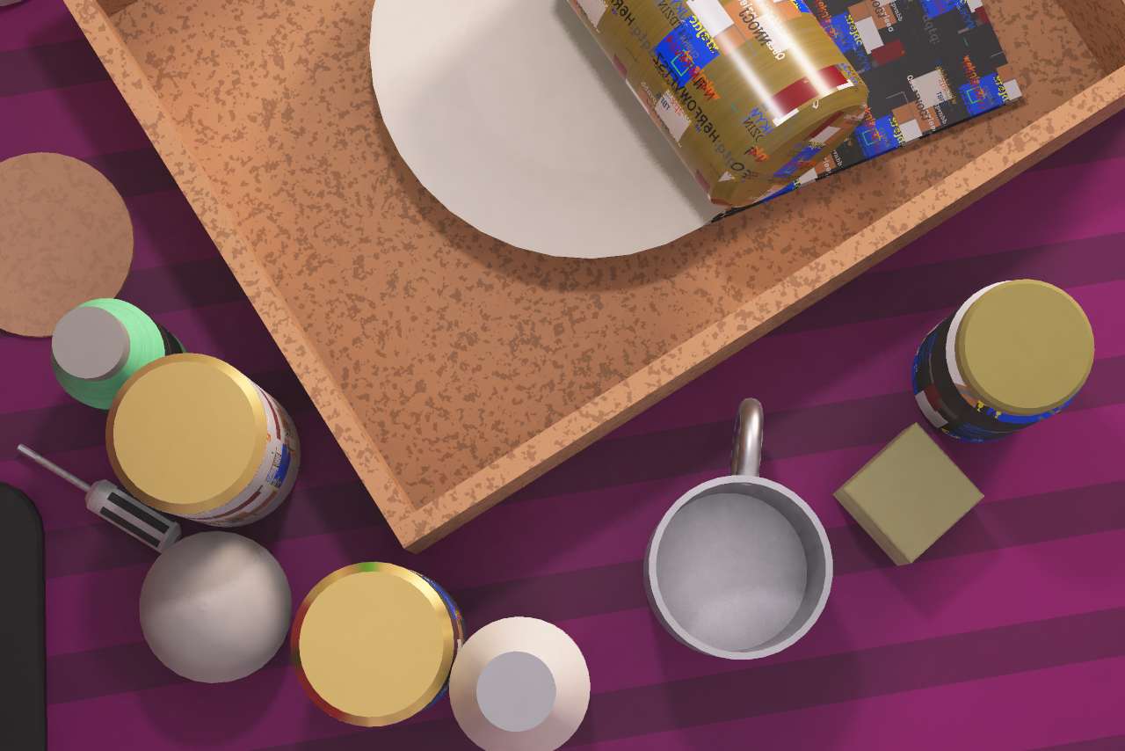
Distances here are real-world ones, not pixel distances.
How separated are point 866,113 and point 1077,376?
186mm

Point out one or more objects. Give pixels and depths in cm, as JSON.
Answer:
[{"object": "ball", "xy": [215, 607], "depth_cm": 96.4}, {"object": "bottle", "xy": [105, 349], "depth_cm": 93.1}]

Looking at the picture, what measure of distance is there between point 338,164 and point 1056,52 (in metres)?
0.338

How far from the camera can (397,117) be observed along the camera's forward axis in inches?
40.22

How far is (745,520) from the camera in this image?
103.0 centimetres

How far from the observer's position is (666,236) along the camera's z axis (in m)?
1.015

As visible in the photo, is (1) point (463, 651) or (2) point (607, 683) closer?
(1) point (463, 651)

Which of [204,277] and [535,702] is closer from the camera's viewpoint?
[535,702]

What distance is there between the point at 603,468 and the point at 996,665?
19.9cm

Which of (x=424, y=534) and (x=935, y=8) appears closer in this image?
(x=424, y=534)

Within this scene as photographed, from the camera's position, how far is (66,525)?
1035 mm

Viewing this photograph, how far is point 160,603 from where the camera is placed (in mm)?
971

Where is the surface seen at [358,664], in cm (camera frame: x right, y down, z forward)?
(-8.2, 11.6, 90.6)

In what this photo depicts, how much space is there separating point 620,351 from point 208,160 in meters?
0.211

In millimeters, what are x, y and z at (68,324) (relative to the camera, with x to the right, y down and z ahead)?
(-204, -21, 932)

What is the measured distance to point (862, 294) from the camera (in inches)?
41.16

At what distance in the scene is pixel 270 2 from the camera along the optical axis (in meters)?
1.059

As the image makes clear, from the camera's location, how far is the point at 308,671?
2.973 feet
